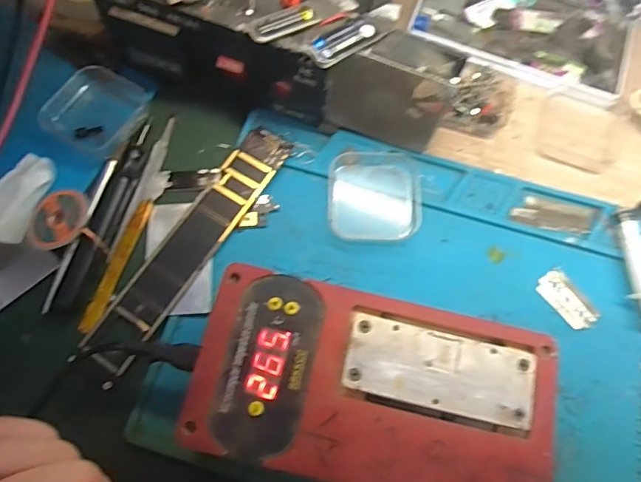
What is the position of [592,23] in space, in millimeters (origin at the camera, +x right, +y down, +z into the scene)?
(229, -183, 425)

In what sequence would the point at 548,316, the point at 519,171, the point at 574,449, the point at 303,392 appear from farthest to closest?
the point at 519,171 → the point at 548,316 → the point at 574,449 → the point at 303,392

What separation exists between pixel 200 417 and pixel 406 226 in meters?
0.186

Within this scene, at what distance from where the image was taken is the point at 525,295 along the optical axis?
0.348 meters

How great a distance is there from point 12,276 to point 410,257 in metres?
0.269

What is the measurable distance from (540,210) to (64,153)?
0.343 metres

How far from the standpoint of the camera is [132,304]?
330 mm

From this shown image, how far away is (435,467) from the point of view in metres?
0.256

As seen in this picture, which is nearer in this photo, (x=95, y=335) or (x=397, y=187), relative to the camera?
(x=95, y=335)

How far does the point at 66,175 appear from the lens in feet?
1.163

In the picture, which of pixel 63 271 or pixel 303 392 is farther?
pixel 63 271

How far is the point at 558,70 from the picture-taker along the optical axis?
409mm

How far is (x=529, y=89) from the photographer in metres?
0.399

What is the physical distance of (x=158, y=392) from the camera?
0.319 metres

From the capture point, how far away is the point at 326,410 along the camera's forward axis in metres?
0.263

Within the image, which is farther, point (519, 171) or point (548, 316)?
point (519, 171)

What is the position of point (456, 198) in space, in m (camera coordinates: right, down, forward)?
(0.098, -0.031, 0.364)

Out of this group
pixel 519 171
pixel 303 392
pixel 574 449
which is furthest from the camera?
pixel 519 171

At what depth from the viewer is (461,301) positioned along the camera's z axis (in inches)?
13.76

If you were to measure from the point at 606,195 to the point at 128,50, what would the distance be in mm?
365

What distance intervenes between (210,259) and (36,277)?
0.114 metres

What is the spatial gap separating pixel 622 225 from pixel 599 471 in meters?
0.164

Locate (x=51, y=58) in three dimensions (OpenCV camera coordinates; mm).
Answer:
(-194, -131, 363)
